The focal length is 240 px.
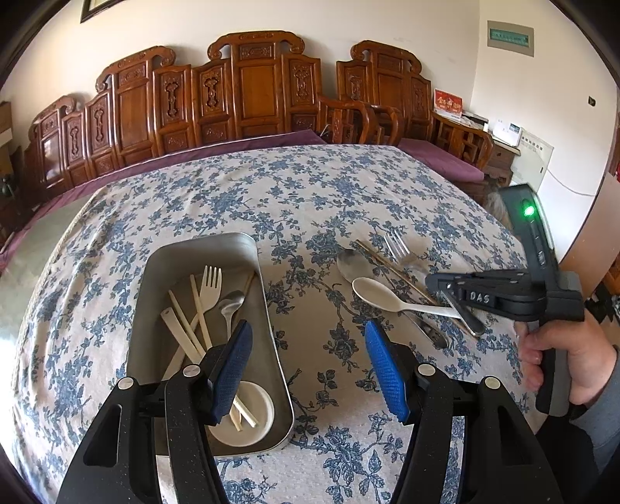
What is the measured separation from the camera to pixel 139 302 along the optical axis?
0.175m

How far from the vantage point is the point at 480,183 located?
98.2cm

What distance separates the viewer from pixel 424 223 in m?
0.374

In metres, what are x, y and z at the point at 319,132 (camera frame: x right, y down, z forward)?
(0.056, -0.711, 1.155)

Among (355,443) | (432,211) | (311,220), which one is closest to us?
(355,443)

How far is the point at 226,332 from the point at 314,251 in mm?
154

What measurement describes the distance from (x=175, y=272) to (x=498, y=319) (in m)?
0.406

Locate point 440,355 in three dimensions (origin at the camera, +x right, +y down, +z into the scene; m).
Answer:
(0.135, 0.094, 0.206)

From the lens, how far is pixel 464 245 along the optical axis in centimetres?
33.8

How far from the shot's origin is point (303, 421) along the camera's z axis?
6.45 inches

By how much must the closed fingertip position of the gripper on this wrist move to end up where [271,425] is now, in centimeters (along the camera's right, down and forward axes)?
(-2.6, 7.6, 0.4)

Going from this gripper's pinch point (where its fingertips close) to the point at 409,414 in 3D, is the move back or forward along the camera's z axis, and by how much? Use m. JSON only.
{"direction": "back", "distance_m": 0.072}

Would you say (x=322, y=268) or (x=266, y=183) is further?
(x=266, y=183)

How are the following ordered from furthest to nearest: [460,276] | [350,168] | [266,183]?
1. [350,168]
2. [266,183]
3. [460,276]

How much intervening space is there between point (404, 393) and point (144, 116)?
1.471 meters

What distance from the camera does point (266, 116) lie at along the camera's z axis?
108.0cm

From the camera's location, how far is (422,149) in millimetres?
1061

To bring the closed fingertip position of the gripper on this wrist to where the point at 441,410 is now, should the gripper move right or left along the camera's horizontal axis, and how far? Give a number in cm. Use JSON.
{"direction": "right", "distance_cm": 4.0}

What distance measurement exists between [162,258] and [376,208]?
1.119 feet

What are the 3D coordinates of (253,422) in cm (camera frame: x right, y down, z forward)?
(-3.7, 10.6, 13.1)

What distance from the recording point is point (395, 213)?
393 millimetres

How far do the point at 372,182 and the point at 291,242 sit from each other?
264 millimetres

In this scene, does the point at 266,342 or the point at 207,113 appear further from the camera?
the point at 207,113

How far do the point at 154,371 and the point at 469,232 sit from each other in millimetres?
508

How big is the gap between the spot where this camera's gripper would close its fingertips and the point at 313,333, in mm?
101

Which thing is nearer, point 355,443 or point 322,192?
point 355,443

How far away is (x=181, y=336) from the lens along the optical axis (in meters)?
0.186
